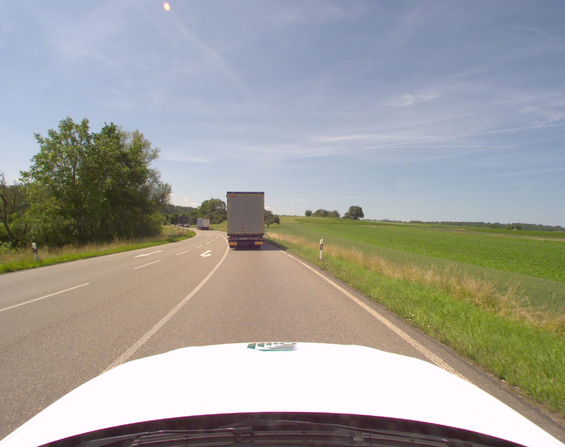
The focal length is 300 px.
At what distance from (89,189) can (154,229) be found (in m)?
22.8

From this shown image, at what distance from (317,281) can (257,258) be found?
7.17 meters

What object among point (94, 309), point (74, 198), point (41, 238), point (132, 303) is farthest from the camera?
point (74, 198)

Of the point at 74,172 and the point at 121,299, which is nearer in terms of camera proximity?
the point at 121,299

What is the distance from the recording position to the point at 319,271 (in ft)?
34.6

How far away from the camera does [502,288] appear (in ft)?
41.8

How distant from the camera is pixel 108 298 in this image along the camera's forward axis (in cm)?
656

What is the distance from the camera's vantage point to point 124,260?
1430 cm

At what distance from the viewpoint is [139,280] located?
29.2 feet

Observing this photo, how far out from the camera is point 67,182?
2762cm

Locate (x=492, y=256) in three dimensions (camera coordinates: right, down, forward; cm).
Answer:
(2130, 337, 3215)

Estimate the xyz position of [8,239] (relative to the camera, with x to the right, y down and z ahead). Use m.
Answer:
(-19.35, 1.14, 20.49)

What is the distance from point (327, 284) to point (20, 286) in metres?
8.38

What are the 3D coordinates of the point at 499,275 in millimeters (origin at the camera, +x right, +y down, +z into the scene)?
(11432, 2730, 16682)

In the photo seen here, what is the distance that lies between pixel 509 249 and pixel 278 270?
43.7m

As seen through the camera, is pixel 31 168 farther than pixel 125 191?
No

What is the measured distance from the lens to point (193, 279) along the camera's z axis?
9.20m

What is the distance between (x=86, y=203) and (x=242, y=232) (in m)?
20.9

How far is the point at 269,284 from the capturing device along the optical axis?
26.9 ft

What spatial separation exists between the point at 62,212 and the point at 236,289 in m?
25.9

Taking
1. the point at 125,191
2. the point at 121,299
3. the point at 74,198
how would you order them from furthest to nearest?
the point at 125,191 → the point at 74,198 → the point at 121,299

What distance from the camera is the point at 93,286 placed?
810cm

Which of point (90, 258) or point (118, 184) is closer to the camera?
point (90, 258)
